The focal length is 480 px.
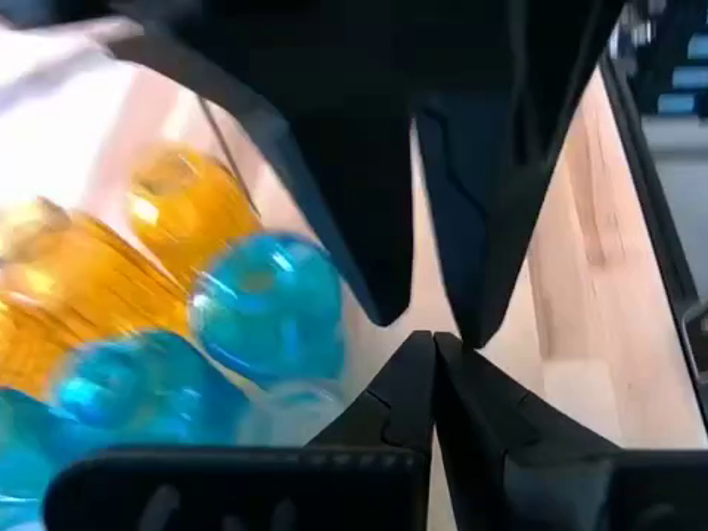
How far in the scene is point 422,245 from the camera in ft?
1.213

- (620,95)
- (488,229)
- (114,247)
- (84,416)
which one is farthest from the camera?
(620,95)

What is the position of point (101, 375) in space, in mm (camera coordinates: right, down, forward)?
(-91, 40, 179)

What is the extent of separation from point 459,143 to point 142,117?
0.488 m

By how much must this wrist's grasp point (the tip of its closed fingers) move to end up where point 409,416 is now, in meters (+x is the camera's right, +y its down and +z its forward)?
(-0.012, 0.001, -0.043)

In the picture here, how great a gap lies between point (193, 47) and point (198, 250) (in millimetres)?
187

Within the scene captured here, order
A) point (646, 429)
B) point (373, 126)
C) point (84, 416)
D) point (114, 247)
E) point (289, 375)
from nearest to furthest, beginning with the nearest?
point (373, 126) < point (84, 416) < point (289, 375) < point (114, 247) < point (646, 429)

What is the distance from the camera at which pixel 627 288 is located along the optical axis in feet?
1.085

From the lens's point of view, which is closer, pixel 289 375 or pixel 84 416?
pixel 84 416

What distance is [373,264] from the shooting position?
10.4 cm

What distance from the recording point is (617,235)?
354 millimetres

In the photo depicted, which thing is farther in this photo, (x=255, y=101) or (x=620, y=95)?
(x=620, y=95)

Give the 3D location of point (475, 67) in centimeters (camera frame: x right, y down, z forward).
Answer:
(1.6, -2.7, 6.3)

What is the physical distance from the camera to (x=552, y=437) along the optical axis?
0.191 feet

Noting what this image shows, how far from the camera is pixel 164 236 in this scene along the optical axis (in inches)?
9.51

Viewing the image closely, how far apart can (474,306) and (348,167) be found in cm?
3.8

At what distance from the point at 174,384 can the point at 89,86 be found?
0.451 metres

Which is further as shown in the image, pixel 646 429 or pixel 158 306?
pixel 646 429

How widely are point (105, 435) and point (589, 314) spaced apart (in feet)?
0.970

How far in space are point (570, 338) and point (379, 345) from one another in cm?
13.2

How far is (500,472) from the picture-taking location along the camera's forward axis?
0.059 m

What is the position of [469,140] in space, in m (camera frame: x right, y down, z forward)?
(0.017, -0.018, 0.069)

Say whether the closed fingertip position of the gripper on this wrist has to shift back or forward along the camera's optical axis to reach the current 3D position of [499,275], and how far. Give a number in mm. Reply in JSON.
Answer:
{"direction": "back", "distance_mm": 21}

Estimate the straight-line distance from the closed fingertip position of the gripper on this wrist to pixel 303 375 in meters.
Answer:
0.121

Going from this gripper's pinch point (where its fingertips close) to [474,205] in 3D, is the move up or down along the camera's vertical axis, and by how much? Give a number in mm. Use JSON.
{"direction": "up", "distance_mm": 30}

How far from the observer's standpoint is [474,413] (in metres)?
0.069

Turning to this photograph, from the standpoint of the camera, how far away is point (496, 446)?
60mm
